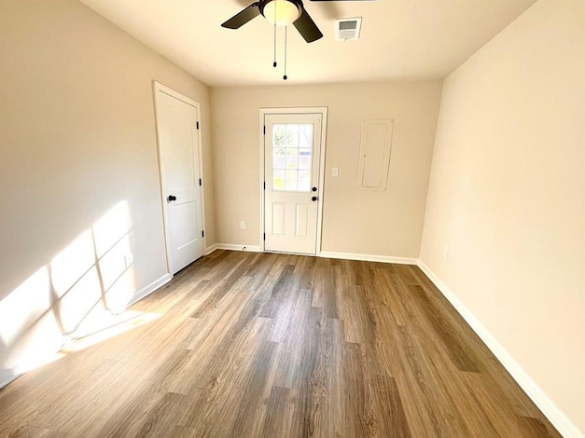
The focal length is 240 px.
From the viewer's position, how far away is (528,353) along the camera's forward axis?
4.92 feet

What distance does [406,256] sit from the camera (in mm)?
3529

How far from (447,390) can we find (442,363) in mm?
235

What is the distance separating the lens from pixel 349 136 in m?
3.33

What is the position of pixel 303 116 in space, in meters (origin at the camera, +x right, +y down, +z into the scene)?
(0.16, -1.45, 3.40)

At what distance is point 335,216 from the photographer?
358 centimetres

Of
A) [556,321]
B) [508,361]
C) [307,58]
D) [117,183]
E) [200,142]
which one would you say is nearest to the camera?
[556,321]

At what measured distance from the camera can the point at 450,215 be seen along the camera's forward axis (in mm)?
2662

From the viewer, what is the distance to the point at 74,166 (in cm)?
176

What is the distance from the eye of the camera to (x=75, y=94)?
1.74 m

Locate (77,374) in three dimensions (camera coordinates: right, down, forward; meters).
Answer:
(-1.38, 1.00, 1.54)

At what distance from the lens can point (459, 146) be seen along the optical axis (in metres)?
2.54

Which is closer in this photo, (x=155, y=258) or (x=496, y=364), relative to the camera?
(x=496, y=364)

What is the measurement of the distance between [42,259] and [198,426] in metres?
1.47

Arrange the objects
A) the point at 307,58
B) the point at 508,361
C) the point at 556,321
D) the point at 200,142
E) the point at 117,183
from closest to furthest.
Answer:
the point at 556,321 < the point at 508,361 < the point at 117,183 < the point at 307,58 < the point at 200,142

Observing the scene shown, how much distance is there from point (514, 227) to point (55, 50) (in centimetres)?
337

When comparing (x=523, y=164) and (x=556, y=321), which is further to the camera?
(x=523, y=164)

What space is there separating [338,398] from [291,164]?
2866mm

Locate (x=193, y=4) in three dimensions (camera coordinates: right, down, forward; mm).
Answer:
(-714, -1555, 1747)

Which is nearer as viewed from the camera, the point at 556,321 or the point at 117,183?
the point at 556,321

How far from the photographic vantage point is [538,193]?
59.0 inches

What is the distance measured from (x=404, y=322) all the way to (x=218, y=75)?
3521 mm

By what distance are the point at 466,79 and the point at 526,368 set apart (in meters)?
2.62
